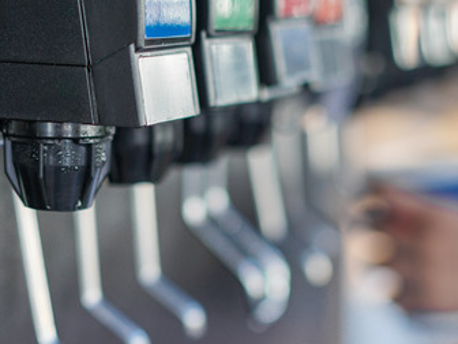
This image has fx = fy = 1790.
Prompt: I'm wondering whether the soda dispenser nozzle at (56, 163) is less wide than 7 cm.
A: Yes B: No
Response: A

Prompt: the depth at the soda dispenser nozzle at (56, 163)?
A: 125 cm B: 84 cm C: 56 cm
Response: B

